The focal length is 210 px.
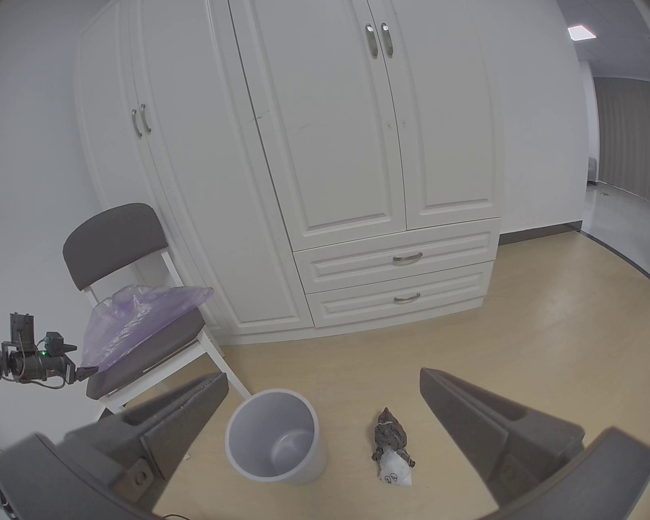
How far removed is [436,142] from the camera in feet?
1.808

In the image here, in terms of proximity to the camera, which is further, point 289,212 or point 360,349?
point 360,349

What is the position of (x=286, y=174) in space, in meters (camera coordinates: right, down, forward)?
(-0.116, -0.259, 0.604)

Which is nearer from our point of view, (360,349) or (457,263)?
(457,263)

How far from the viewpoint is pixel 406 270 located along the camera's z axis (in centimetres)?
74.8

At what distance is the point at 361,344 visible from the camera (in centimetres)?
84.1

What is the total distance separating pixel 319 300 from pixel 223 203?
1.637 feet

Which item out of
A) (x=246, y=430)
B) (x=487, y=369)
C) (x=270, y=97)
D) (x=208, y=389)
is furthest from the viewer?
(x=487, y=369)

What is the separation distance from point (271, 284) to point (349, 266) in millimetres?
304

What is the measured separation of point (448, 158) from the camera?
0.570 metres

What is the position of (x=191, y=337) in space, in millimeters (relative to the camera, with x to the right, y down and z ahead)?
(-329, 187, 436)

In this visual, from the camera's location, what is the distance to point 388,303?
0.821m

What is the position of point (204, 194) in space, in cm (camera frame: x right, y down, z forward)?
(-40.0, -22.3, 62.4)

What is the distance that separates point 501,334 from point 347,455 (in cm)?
75.8

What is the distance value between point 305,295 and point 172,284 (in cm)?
59.1

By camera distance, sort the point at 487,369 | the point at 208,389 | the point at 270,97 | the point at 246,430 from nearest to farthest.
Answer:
the point at 208,389 → the point at 246,430 → the point at 270,97 → the point at 487,369

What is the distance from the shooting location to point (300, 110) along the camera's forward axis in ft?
1.704

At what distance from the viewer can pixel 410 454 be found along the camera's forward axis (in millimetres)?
423

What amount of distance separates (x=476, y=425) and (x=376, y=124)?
67.0 cm

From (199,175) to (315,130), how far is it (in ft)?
1.306

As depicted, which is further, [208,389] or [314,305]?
[314,305]

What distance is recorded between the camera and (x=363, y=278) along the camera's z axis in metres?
0.764

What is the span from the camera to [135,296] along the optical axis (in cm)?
53.0
